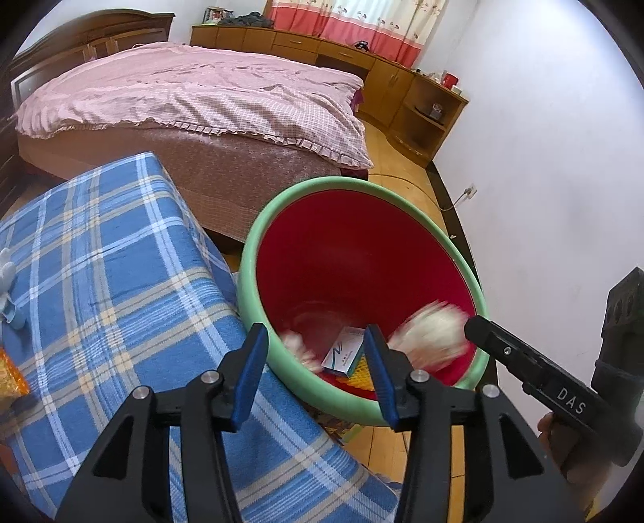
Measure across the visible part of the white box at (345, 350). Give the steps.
Physical span ≈ 4.9 cm
Endpoints: (334, 344), (360, 359)
Span in pixels = √((360 − 334)² + (359 − 344)²) = 30 px
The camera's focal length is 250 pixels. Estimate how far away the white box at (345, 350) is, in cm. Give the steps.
Depth = focal length × physical span / span in pixels = 250 × 4.9 / 30 = 40.8 cm
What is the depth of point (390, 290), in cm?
34.7
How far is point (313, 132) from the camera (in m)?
0.530
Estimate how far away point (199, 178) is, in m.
0.589
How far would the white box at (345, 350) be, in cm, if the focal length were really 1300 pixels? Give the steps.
Depth = focal length × physical span / span in pixels = 1300 × 4.9 / 30 = 212.3 cm
